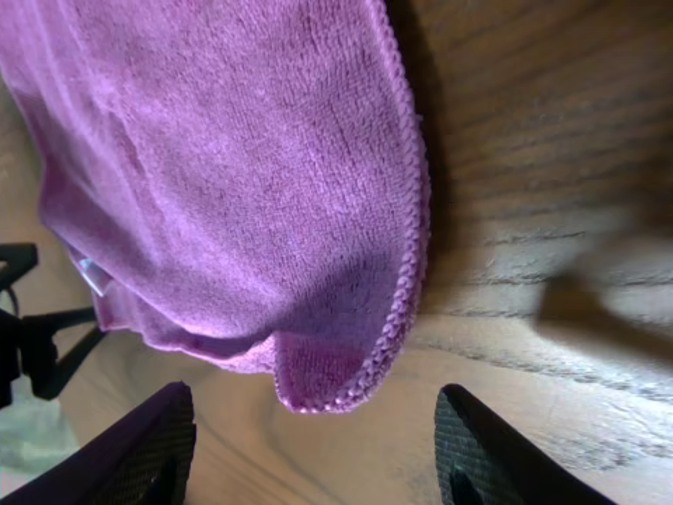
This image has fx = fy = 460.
Horizontally speaking, is the purple cloth seen at column 220, row 111 right of the tool tip? (Y/N)
N
how far away is the purple cloth seen at column 220, row 111 from the camera in this shot
In centimeters, please. Roughly is fine. Leave out the unit.
15
